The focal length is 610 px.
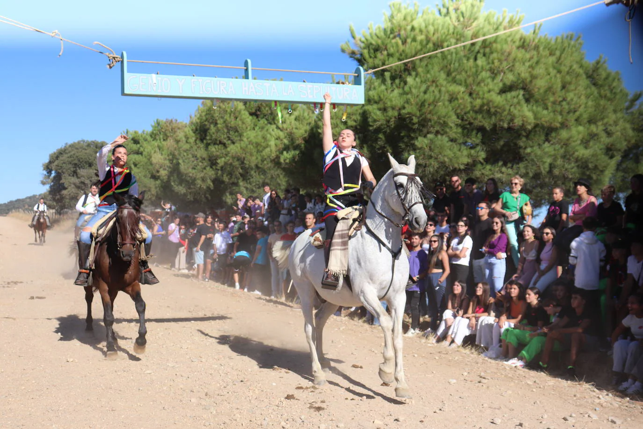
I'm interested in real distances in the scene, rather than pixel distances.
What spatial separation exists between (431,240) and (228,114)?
19708 mm

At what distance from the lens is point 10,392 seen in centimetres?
704

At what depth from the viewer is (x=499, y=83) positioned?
15.0 m

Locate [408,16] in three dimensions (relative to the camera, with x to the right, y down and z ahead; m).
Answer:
(2.37, -5.38, 16.58)

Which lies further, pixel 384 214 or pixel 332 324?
pixel 332 324

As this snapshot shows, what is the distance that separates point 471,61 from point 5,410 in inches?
498

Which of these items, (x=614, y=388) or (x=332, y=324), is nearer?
(x=614, y=388)

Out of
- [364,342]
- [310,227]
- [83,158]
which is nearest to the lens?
[364,342]

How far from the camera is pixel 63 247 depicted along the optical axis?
109ft

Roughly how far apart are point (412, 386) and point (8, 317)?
779 cm

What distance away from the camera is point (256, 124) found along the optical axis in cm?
3033

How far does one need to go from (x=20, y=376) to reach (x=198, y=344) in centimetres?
270

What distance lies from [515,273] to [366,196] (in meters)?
6.56

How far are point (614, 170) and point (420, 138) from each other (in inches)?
190

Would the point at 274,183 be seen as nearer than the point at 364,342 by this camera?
No

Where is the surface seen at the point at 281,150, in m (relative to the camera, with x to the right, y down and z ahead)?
(-1.24, -2.01, 19.06)

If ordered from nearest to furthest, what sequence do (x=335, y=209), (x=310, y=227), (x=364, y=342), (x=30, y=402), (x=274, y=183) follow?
1. (x=30, y=402)
2. (x=335, y=209)
3. (x=364, y=342)
4. (x=310, y=227)
5. (x=274, y=183)

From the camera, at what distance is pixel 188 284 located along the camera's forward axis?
58.9ft

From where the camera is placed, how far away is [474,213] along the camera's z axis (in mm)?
12242

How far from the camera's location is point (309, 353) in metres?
9.73

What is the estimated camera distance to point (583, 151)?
14.4 meters

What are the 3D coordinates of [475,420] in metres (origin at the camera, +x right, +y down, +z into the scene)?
(1.61, 2.14, 6.36)

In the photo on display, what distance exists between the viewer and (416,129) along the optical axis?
49.2 ft
